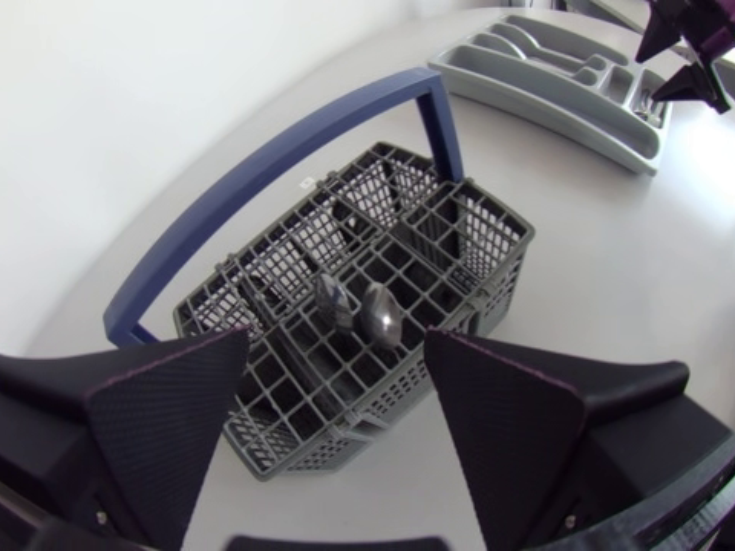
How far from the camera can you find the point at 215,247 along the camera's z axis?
16.88 inches

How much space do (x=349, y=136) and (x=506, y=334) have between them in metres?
0.350

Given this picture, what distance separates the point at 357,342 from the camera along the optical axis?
19.6 centimetres

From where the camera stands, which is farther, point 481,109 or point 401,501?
point 481,109

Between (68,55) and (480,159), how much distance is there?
62.4 centimetres

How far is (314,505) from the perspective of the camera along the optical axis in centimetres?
24.6

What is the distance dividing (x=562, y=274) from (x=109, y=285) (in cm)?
62.7

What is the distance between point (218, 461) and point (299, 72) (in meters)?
0.701

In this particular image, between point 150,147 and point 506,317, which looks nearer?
point 506,317

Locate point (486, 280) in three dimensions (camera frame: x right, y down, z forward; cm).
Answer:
(6.9, 0.4, 19.3)

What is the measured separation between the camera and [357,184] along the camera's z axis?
0.812ft

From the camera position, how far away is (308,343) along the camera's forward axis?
201mm

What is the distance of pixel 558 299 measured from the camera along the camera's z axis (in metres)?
0.287

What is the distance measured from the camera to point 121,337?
0.137 meters

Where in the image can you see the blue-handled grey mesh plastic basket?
[481,283]

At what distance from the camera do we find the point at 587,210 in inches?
12.64

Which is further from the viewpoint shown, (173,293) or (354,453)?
(173,293)

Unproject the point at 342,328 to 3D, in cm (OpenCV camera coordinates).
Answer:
(-1.4, 3.0, 19.6)
